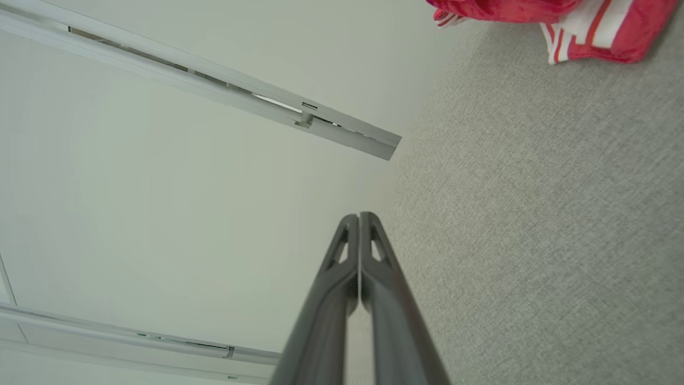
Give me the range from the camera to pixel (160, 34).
Pixel (160, 34) sits about 0.629 m away.
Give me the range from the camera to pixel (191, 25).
Pixel (191, 25) sits about 0.621 m away.
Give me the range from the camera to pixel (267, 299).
Pixel (267, 299) sits about 1.099 m away.
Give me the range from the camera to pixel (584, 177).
Pixel (584, 177) sits about 0.157 m away.
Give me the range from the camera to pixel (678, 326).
Pixel (678, 326) sits about 0.107 m away.
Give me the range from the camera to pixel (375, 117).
Pixel (375, 117) sits about 0.731 m away.
